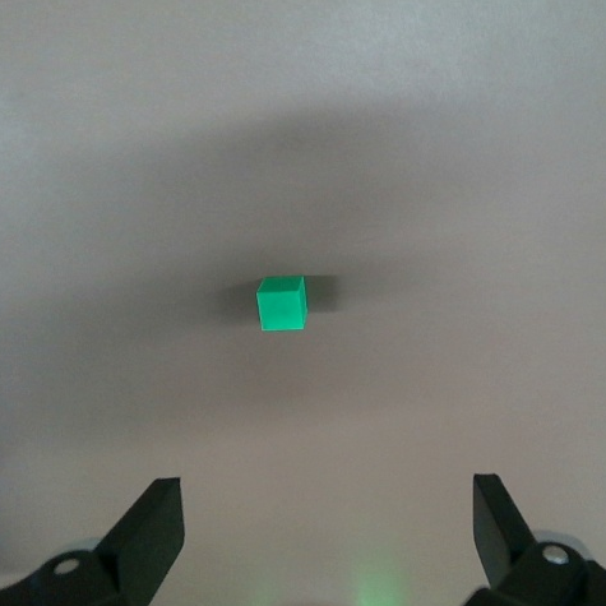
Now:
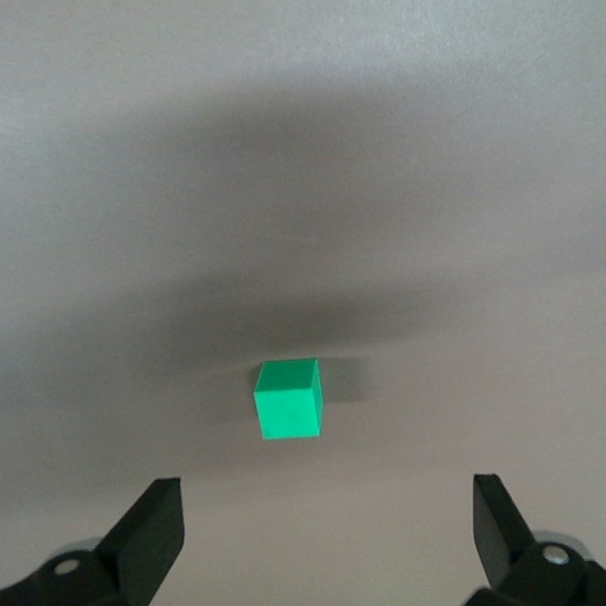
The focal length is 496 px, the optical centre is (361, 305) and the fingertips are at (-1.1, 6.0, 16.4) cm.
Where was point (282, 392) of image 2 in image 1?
[277, 293]
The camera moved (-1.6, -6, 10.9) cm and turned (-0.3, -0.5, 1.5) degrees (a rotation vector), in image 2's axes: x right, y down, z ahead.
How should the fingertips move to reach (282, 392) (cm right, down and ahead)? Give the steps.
In image 1: (277, 293)
Lens distortion: small
With the camera's turn undone = (277, 293) rotated by (0.3, 0.5, -1.5) degrees = (281, 293)
Shift in y = 293 - 392 = -99 px
Pixels from centre = 293 - 305 = -12 px
Depth = (focal length × move down - pixels from centre × move ahead) / shift = (496 × (-6) - (-12) × 10.9) / (-99) = (-2976 - (-130.8)) / (-99) = -2845.2 / (-99) = 28.7 cm
Right of the camera = (x - centre x) × depth / focal length = (282 - 361) × 28.7 / 496 = -4.6 cm
Down from the camera = (y - centre y) × depth / focal length = (392 - 305) × 28.7 / 496 = 5.0 cm
From the fingertips = (right, down, depth) - fingertips = (-4.6, 5.0, 28.7) - (-1.1, 6.0, 16.4) = (-3.5, -1.0, 12.3) cm
Would closing now pinch that exact spot? no
